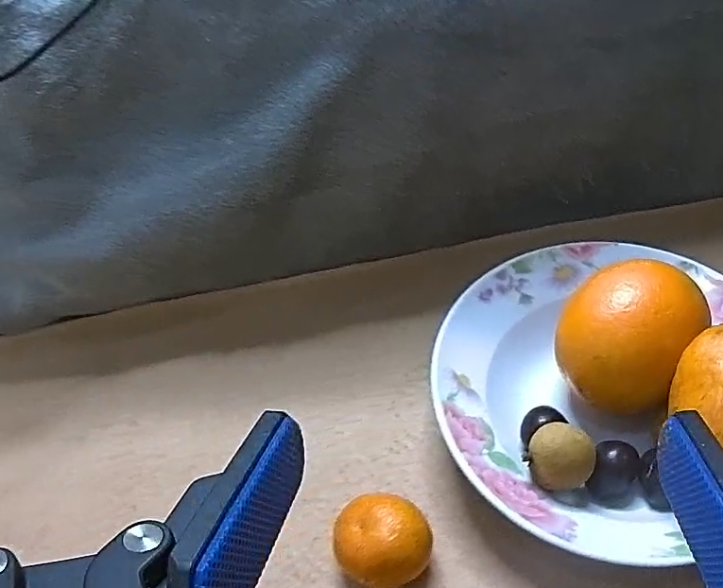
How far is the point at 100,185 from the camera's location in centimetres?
25.3

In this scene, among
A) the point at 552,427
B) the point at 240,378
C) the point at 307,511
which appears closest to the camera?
the point at 552,427

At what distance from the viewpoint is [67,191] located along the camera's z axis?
250 mm

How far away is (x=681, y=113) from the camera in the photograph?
28.8 cm

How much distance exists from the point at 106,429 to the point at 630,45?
330mm

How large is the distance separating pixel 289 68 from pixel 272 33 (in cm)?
1.7

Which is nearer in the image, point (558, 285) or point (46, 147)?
point (46, 147)

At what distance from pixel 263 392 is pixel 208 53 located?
0.517 ft

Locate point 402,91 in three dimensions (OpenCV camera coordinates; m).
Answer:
(0.016, -0.090, 0.247)

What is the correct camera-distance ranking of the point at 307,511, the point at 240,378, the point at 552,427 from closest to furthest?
the point at 552,427 < the point at 307,511 < the point at 240,378

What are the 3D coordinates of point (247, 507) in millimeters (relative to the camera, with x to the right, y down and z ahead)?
(-20, 35, 90)

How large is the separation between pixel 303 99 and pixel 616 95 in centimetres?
16.4

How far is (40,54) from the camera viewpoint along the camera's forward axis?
21.3 cm

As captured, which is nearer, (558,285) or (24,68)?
(24,68)

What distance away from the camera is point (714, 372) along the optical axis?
0.171 m

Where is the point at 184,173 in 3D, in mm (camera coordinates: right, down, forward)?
(-82, -53, 254)

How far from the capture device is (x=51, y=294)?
0.916 ft

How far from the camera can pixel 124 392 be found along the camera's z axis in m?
0.283

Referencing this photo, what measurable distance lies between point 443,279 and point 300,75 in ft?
0.432

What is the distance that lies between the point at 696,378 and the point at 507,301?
0.113 meters

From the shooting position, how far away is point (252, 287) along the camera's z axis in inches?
11.98

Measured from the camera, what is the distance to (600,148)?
29.5 centimetres

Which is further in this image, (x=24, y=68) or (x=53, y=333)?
(x=53, y=333)
